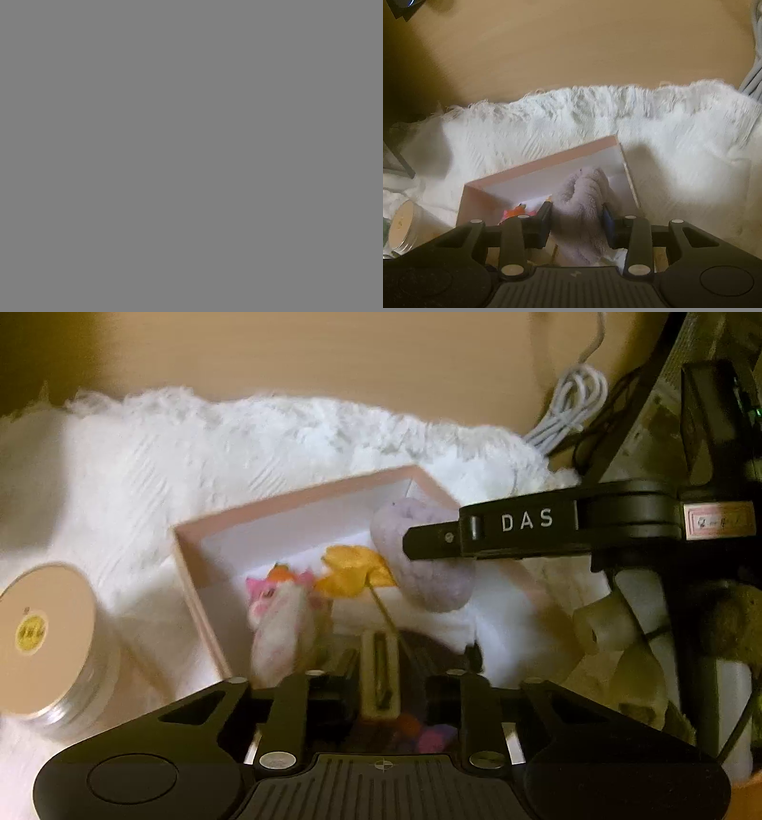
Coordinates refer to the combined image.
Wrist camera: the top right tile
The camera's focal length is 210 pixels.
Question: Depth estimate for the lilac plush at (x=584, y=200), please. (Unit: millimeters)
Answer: Depth: 120 millimeters.

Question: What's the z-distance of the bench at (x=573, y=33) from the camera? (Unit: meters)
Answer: Somewhere near 0.210 meters.

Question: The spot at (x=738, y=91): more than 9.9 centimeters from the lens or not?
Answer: Yes

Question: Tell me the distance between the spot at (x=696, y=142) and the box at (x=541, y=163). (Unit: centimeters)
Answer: I get 18.0 centimeters.

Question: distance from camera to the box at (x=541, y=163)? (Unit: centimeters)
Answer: Approximately 22.9 centimeters.

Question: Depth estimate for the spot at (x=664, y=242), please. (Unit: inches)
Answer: Looks like 3.1 inches.

